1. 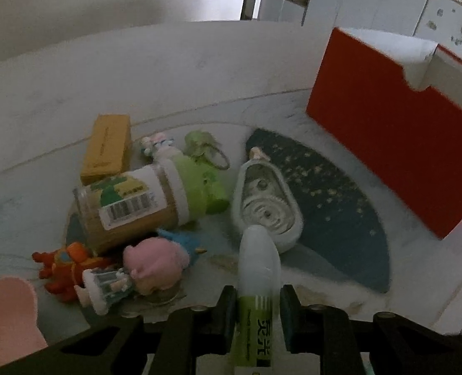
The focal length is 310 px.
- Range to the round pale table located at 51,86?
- 32.9 centimeters
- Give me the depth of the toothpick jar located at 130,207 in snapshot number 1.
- 17.1 centimeters
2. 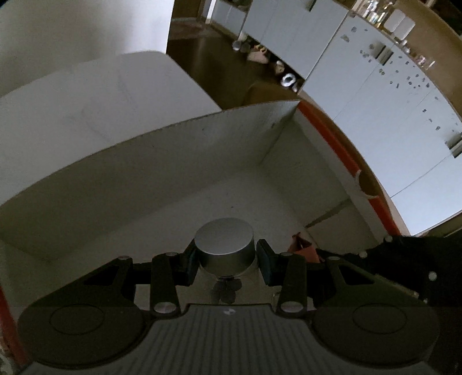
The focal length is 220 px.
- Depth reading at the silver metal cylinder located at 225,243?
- 11.8 centimeters
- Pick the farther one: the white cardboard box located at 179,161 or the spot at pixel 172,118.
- the spot at pixel 172,118
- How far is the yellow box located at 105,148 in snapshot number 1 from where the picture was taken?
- 21.3 centimeters
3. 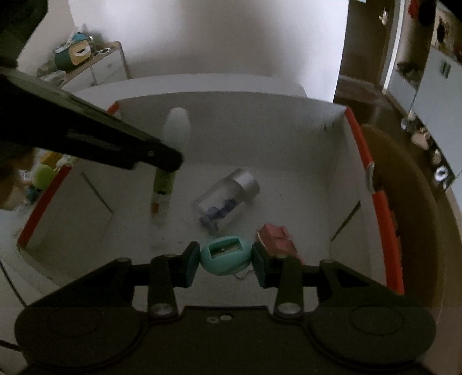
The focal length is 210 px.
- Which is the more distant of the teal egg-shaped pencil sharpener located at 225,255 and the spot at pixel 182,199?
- the spot at pixel 182,199
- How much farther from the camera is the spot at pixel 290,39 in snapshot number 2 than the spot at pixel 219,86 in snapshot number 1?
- 112.5 centimeters
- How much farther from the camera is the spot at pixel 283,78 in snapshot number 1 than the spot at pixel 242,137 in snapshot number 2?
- 20.8 centimeters
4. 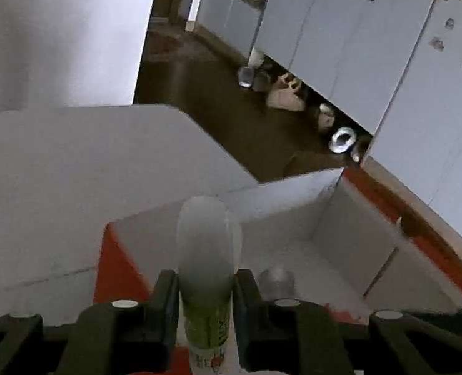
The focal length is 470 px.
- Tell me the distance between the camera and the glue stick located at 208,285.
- 13.3 centimeters
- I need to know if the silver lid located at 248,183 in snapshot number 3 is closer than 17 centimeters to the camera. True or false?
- false
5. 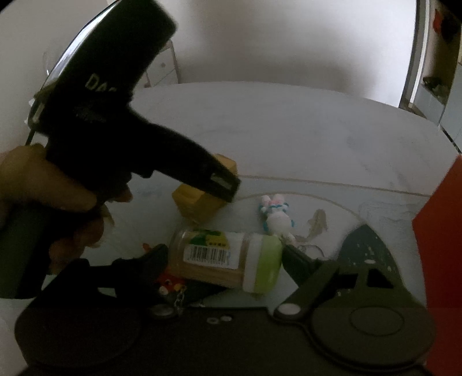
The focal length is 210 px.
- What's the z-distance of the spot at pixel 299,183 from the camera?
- 23.7 centimeters
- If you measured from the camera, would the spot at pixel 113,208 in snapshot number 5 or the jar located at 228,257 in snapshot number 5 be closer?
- the jar located at 228,257 in snapshot number 5
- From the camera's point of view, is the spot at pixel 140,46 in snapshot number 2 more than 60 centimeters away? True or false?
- true
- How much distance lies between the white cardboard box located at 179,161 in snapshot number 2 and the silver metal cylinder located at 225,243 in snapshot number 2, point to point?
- 8.0 centimeters
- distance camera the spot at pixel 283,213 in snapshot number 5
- 19.6 centimeters
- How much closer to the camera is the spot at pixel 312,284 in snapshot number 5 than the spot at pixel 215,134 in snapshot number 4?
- 210.2 centimeters
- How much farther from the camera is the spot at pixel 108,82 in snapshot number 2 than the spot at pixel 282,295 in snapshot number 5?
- 11.4 centimeters
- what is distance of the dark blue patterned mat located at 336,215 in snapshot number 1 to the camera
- 24.0 centimeters
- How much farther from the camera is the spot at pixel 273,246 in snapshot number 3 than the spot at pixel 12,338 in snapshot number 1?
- 6.6 centimeters
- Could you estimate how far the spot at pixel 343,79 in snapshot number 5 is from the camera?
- 85.6 centimeters
